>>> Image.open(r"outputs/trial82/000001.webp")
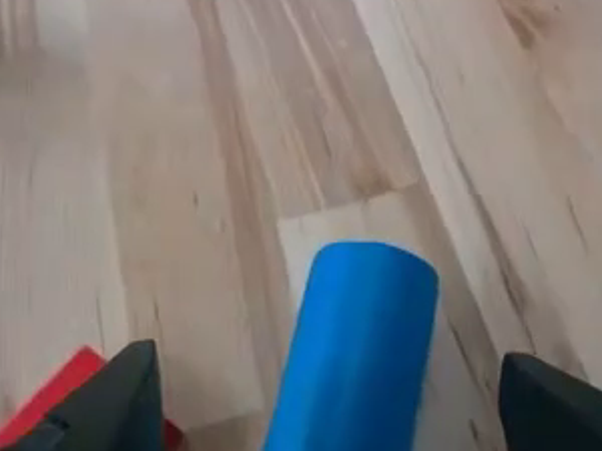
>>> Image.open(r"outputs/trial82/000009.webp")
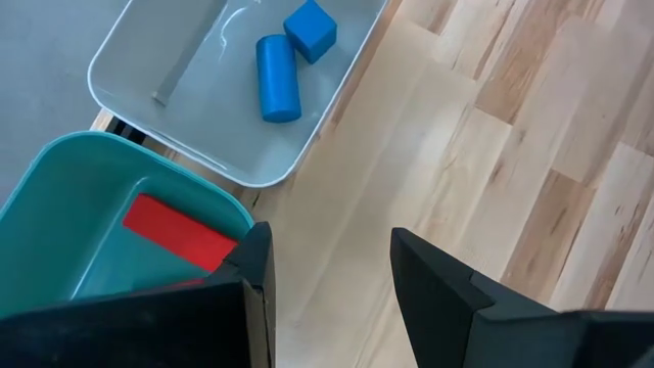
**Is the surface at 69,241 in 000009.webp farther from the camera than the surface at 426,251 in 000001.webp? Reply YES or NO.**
YES

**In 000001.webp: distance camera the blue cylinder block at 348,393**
5.1 in

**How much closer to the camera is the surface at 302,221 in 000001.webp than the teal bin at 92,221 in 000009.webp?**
3.0 in

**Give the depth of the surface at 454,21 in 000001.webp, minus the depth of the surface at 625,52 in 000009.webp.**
-3.0 in

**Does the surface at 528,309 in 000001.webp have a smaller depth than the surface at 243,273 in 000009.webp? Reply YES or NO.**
NO

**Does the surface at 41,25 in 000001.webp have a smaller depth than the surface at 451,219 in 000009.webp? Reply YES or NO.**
YES

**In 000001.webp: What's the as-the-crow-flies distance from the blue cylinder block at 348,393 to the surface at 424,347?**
0.9 in

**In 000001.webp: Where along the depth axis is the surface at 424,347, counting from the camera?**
5.5 in

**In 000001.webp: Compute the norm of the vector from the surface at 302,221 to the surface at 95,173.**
2.5 in

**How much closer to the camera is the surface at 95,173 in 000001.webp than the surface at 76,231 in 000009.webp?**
2.1 in

